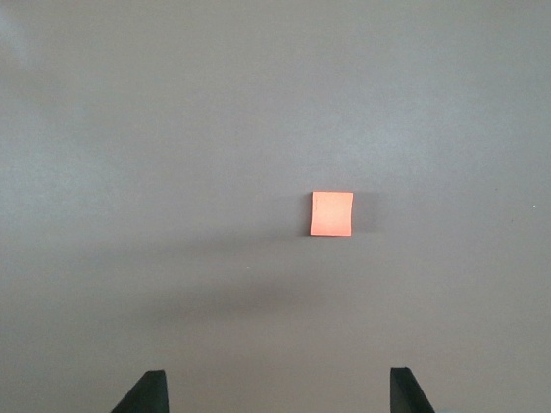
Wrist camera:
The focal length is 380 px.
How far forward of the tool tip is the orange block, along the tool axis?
Approximately 0.396 metres
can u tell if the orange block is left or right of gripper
Right
